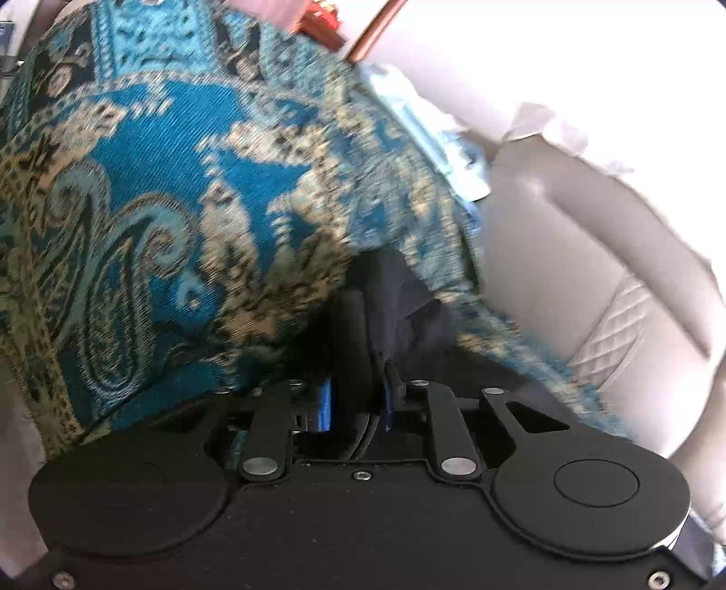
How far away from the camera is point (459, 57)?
32.44 inches

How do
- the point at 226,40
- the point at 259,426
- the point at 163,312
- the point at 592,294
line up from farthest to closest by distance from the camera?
1. the point at 592,294
2. the point at 226,40
3. the point at 163,312
4. the point at 259,426

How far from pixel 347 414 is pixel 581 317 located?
513 millimetres

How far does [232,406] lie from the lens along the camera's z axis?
0.275 ft

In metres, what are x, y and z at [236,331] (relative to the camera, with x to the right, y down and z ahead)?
(-0.052, 0.019, 0.134)

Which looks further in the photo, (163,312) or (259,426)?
(163,312)

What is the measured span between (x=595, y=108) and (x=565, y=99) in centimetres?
9.2

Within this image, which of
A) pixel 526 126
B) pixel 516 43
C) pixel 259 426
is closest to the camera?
pixel 259 426

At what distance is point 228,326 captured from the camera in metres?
0.130

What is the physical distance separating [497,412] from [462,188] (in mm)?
490

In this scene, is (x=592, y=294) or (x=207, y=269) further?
(x=592, y=294)

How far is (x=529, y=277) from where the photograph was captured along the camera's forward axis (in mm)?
516

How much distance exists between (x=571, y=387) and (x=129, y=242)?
1.762 feet

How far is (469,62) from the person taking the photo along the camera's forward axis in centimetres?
81.5

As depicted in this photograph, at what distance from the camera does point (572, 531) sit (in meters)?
0.036

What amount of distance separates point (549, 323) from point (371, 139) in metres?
0.427

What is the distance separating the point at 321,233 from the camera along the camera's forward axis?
18.3cm

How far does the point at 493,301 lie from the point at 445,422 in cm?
50.2

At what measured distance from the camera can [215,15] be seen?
0.392 feet

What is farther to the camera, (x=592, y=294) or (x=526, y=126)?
(x=526, y=126)

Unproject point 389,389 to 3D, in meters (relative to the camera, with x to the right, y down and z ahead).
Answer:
(0.010, 0.034, 0.108)

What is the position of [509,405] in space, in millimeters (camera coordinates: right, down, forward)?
(42, 34, 85)

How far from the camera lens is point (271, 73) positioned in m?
0.154
